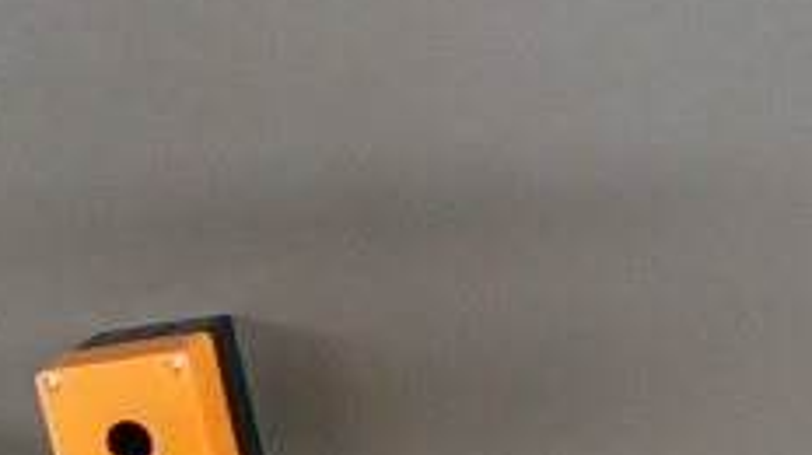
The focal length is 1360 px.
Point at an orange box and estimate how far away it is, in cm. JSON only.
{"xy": [148, 407], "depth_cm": 60.1}
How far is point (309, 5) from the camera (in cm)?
62.7
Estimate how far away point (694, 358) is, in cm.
64.9
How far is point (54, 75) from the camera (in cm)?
64.0
